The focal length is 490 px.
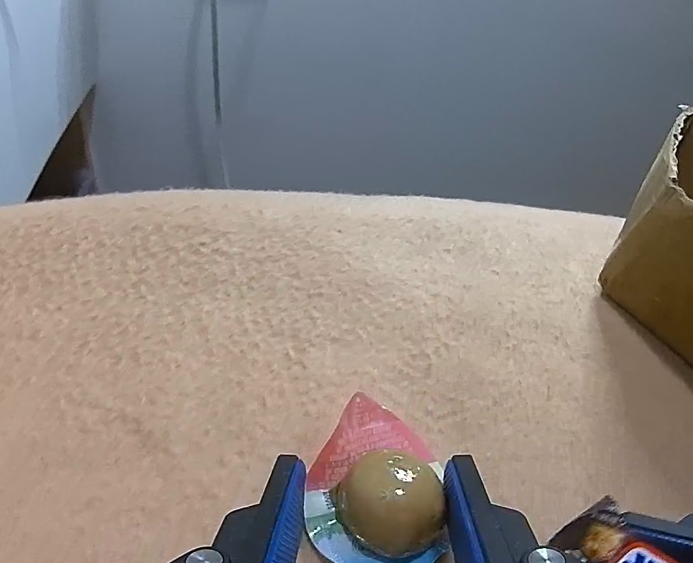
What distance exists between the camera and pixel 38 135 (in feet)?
1.209

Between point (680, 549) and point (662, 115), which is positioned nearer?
point (680, 549)

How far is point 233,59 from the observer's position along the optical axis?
0.522 m

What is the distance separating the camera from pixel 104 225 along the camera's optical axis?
16.7 cm

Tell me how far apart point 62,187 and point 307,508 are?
58.9 cm

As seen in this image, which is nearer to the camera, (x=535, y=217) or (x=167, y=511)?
(x=167, y=511)

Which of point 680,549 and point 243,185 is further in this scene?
point 243,185

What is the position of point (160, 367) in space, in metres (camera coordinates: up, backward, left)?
(-0.024, -0.134, 0.055)

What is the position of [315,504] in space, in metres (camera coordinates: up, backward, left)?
(-0.055, -0.111, 0.008)

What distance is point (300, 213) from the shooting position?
18.7cm

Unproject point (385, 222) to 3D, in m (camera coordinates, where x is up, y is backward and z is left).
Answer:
(0.023, -0.191, -0.015)

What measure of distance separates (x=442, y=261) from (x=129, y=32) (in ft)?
1.629

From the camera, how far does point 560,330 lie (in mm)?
171

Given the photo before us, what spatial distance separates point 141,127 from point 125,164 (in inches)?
2.45

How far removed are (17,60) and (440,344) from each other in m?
0.388

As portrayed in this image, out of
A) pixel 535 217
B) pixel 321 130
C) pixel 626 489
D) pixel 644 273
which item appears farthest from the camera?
pixel 321 130

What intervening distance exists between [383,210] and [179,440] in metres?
0.120

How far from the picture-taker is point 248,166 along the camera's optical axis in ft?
2.085

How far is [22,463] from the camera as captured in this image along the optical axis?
4.16 inches

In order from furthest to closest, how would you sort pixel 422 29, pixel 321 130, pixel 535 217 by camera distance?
pixel 321 130 > pixel 422 29 > pixel 535 217

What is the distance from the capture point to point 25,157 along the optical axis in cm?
34.7

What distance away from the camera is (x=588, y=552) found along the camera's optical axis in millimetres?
102

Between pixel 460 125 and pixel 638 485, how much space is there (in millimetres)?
567
